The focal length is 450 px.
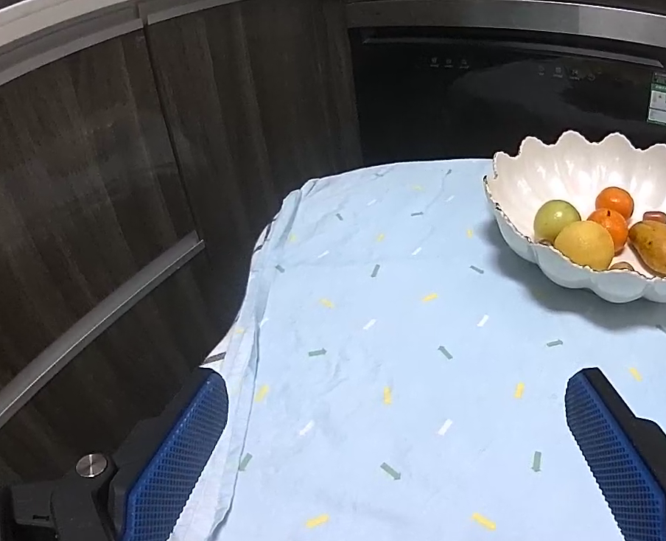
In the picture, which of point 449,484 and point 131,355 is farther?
point 131,355

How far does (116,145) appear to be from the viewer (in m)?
0.52

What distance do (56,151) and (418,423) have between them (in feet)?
1.56

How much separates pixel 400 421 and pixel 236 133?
534 mm

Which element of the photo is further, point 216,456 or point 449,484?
point 216,456

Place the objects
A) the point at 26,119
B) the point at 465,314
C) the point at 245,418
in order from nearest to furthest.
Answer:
the point at 245,418 < the point at 465,314 < the point at 26,119

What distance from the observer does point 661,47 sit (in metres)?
0.47

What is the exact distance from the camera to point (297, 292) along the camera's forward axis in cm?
42.7

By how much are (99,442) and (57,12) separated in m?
0.57

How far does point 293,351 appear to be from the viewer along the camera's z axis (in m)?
0.37

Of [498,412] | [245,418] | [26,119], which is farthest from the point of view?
[26,119]

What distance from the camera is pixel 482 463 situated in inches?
10.23

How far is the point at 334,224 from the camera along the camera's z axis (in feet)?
1.68

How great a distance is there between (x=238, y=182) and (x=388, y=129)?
1.038 feet

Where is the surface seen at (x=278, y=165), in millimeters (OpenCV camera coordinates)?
(-99, -183, 780)

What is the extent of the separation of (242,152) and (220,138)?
5.4 centimetres

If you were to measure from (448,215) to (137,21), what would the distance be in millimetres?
459

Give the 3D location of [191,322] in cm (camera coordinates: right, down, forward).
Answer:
(-22.8, 8.3, 69.9)

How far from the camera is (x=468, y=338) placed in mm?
350

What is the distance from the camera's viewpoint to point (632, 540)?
0.202 ft

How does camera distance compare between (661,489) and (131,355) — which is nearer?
(661,489)

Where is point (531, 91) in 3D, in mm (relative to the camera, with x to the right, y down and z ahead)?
(314, -288, 638)

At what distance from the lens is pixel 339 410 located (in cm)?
31.5
